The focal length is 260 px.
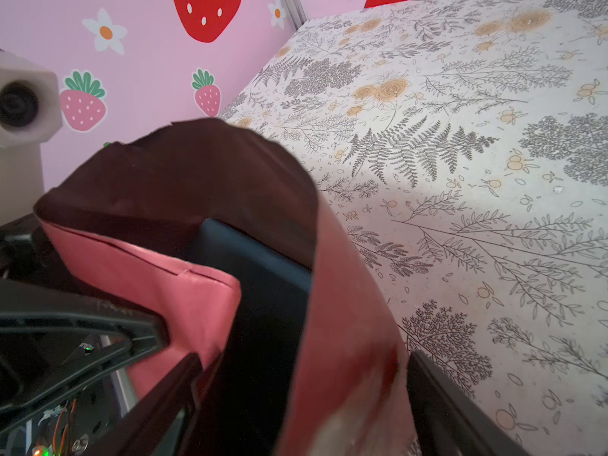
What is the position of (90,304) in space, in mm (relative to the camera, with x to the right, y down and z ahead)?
(-85, 29, 103)

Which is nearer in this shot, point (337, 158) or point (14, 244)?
point (14, 244)

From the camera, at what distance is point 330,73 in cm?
45.6

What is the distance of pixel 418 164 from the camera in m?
0.272

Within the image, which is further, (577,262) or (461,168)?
(461,168)

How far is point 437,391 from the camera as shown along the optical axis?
0.244ft

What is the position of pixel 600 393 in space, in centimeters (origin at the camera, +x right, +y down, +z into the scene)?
(16.4, 8.6, 14.3)

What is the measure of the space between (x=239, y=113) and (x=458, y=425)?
56.4 cm

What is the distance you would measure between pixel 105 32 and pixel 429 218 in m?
0.612

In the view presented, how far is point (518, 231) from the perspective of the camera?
19.9 centimetres

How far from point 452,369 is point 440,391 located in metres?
0.128

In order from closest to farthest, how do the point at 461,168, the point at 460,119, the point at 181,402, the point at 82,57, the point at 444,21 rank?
1. the point at 181,402
2. the point at 461,168
3. the point at 460,119
4. the point at 444,21
5. the point at 82,57

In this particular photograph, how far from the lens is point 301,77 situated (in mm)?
495

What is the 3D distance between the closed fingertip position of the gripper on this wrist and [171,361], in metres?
0.064

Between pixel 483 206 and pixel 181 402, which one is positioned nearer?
pixel 181 402

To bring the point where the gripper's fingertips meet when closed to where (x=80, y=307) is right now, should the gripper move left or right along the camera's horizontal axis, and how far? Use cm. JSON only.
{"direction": "left", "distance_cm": 8.7}

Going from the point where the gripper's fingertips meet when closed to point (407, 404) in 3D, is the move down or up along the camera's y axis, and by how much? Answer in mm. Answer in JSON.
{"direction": "down", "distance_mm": 26}

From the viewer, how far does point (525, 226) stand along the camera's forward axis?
0.199 metres

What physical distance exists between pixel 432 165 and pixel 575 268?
13.6 cm

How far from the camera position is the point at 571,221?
0.188 metres

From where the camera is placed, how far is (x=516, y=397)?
0.156 metres

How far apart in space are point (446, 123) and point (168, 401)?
12.98 inches

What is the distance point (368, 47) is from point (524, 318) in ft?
1.475

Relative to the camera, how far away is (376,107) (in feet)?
1.148

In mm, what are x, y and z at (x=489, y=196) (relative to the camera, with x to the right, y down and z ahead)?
(163, -26, 223)

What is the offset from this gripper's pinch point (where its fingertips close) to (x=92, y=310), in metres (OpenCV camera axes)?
(-0.083, -0.018, 0.006)

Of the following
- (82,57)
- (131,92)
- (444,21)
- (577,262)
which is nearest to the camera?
(577,262)
